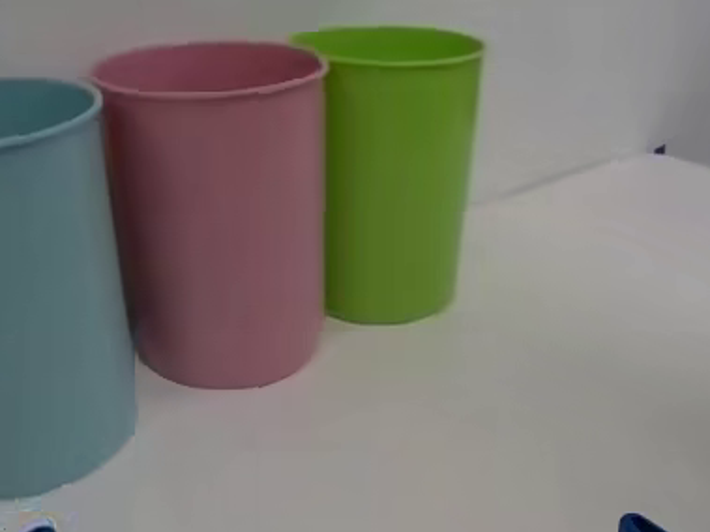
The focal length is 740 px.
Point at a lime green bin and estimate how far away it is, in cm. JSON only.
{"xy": [399, 126], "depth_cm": 54.9}
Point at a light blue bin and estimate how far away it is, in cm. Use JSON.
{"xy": [15, 341], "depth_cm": 41.2}
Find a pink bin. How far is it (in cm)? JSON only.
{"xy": [216, 184], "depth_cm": 47.1}
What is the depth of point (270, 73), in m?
0.564
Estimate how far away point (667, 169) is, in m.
1.004
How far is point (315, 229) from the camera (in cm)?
54.6
